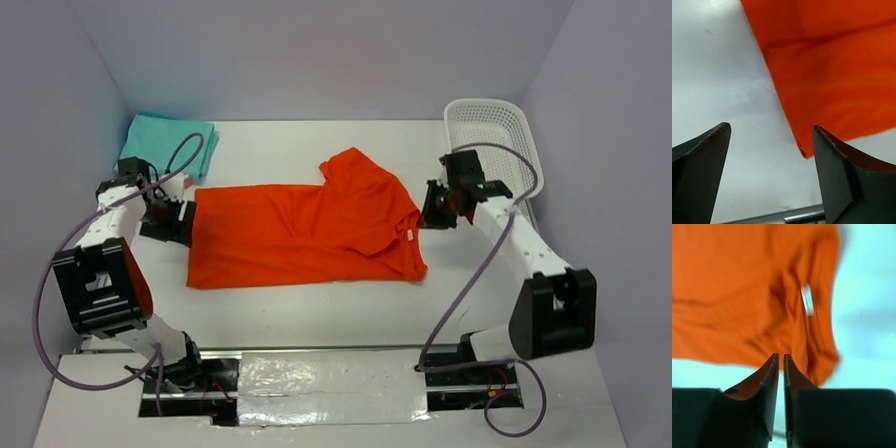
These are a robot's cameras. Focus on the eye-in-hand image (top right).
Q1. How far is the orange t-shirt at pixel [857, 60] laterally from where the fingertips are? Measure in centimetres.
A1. 8.1 cm to the right

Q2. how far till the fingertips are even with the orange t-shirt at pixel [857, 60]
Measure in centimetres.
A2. 6.9 cm

